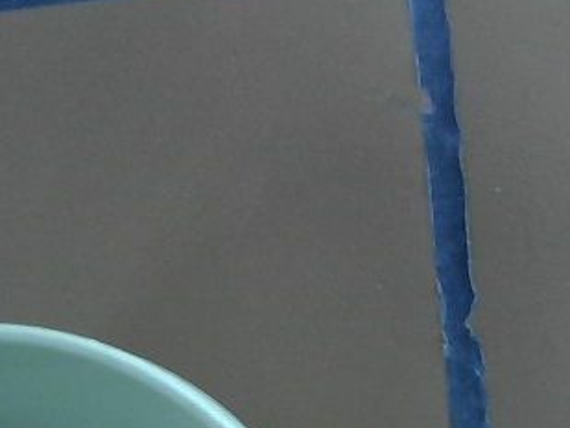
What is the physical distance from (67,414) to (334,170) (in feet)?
0.301

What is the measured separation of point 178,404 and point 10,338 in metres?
0.040

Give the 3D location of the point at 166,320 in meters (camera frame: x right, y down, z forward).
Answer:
(-0.032, 0.029, 0.228)

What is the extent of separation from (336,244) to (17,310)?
90 mm

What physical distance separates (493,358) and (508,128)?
6.0 centimetres

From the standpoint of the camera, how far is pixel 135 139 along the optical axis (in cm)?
23.4

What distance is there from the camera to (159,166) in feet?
0.764

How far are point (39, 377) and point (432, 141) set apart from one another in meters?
0.115

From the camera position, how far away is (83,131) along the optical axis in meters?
0.236

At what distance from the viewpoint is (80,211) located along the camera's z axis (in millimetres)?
234

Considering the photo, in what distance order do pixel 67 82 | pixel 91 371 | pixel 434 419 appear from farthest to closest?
pixel 67 82 > pixel 434 419 > pixel 91 371

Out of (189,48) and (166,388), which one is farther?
(189,48)

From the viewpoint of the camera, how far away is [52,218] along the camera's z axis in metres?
0.235

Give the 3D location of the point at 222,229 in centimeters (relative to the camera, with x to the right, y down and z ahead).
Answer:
(-1.7, 0.4, 22.9)

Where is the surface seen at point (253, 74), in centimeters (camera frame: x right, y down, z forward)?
(-0.9, -3.8, 23.2)

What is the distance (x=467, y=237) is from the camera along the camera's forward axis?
0.222 m

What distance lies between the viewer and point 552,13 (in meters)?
0.225

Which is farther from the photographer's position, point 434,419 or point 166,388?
point 434,419

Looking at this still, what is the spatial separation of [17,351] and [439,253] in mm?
107

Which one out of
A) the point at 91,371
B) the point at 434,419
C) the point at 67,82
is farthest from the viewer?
the point at 67,82

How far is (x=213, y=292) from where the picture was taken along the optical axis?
0.747ft

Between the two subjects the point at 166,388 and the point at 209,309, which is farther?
the point at 209,309

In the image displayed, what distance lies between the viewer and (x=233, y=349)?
0.226 m
